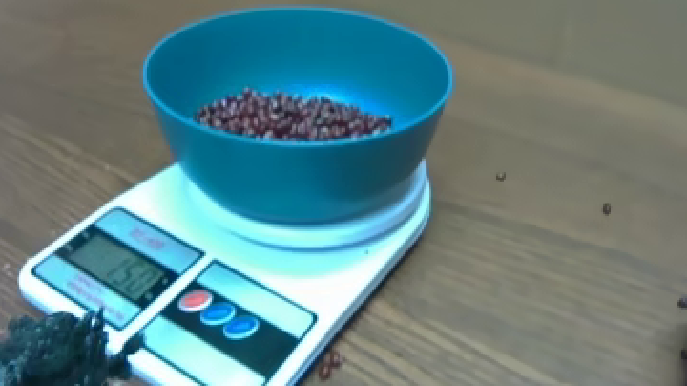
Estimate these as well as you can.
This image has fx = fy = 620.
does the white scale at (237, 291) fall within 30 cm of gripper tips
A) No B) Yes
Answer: B)
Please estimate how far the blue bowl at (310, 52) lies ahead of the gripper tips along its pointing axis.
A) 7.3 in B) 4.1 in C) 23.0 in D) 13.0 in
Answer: D)
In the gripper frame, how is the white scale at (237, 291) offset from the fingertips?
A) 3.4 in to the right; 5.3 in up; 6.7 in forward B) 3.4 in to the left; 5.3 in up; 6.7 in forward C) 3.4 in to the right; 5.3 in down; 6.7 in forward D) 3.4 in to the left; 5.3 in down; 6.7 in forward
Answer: D)
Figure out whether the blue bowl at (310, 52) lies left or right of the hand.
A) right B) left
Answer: B)
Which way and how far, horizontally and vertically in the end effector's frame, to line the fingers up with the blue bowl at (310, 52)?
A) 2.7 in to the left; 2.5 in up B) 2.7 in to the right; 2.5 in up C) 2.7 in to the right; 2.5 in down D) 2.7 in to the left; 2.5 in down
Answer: D)
